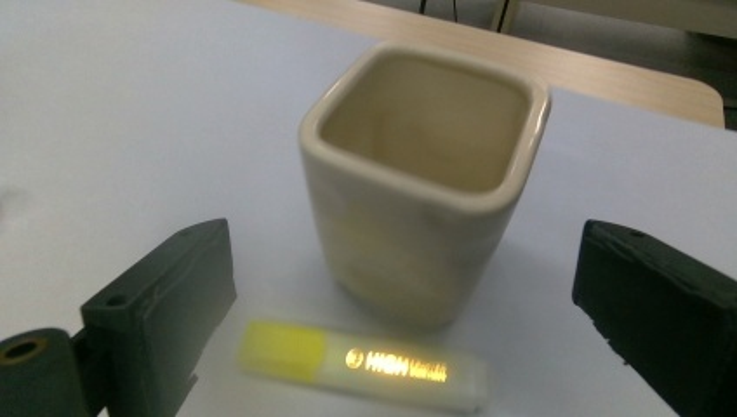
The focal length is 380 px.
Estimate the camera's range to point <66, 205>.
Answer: about 24.8 centimeters
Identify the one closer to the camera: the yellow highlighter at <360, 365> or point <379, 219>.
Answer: point <379, 219>
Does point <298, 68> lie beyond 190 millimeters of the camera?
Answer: yes
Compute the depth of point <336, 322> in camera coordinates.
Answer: about 20.0 centimeters
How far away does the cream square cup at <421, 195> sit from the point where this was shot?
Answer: about 12.5 centimeters
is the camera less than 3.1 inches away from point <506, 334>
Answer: no
